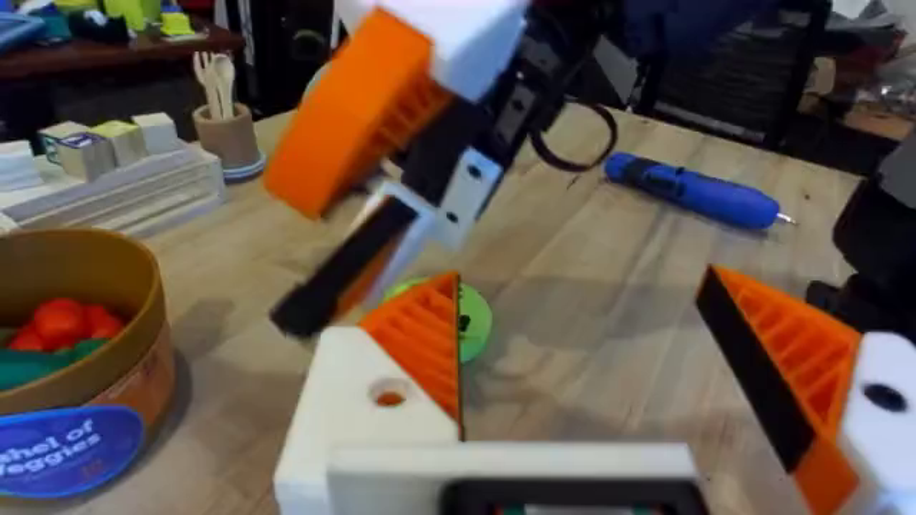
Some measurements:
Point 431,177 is 182mm above the tabletop.
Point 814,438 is 221mm above the tabletop.
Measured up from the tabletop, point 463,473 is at 228mm.
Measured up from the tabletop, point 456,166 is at 188mm.
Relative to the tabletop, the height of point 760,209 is 34mm.
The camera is 289mm above the tabletop.
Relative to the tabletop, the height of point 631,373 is 0mm.
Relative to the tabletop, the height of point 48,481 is 29mm.
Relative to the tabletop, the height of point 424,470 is 226mm.
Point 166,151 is 54mm above the tabletop.
